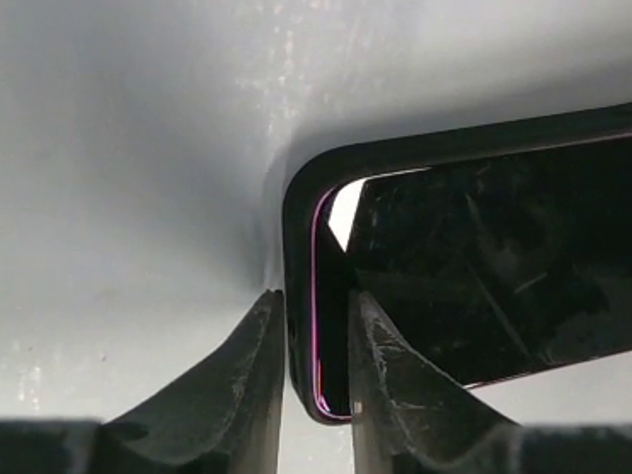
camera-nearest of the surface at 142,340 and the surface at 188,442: The surface at 188,442
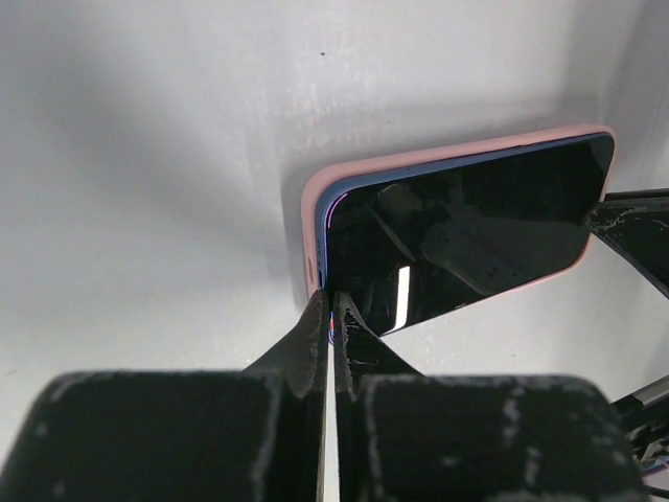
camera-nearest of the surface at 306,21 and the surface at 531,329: The surface at 306,21
